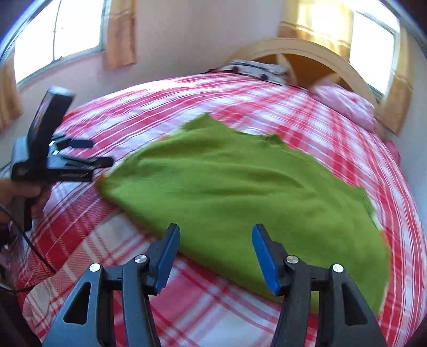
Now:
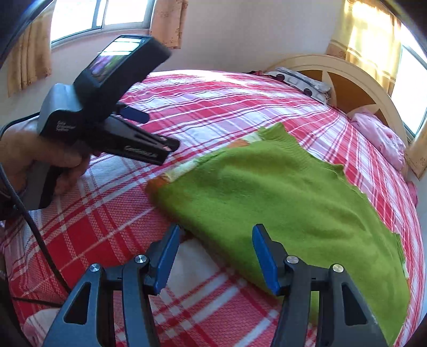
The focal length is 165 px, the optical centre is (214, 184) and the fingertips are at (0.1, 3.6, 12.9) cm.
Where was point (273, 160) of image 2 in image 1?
[187, 144]
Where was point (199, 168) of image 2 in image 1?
[126, 164]
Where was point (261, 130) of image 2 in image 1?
[188, 123]
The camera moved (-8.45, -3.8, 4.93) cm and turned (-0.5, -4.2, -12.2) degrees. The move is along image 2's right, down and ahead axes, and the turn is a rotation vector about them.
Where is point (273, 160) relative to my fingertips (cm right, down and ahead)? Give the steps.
Match in image 1: (187, 144)
Lens distortion: small
Without the rotation = (187, 144) rotated by (0.5, 4.2, 12.2) degrees = (208, 139)
Disparity in x = 208 - 273 = -65 px
Pixels from centre = 208 - 214 = -6 px
Depth = (focal length * move right - pixels from centre * move ahead) / disparity = (165 * (-8.45) - (-6) * 4.93) / (-65) = (-1394.25 - (-29.58)) / (-65) = -1364.67 / (-65) = 21.0 cm
Right of the camera ≈ 7.9 cm
Down from the camera ≈ -3.2 cm
Offset = (right, down, depth) - fingertips = (7.9, -3.2, 21.0) - (0.1, 3.6, 12.9) = (7.8, -6.8, 8.1) cm
Between the fingers? no
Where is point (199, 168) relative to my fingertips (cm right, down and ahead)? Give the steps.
Match in image 1: (126, 164)
Lens distortion: too large to triangulate
Estimated depth ≈ 16.7 cm
Right of the camera = (x - centre x) * depth / focal length = (199 - 214) * 16.7 / 165 = -1.5 cm
Down from the camera = (y - centre y) * depth / focal length = (168 - 184) * 16.7 / 165 = -1.6 cm
Offset = (right, down, depth) - fingertips = (-1.5, -1.6, 16.7) - (0.1, 3.6, 12.9) = (-1.6, -5.2, 3.8) cm
Between the fingers? no
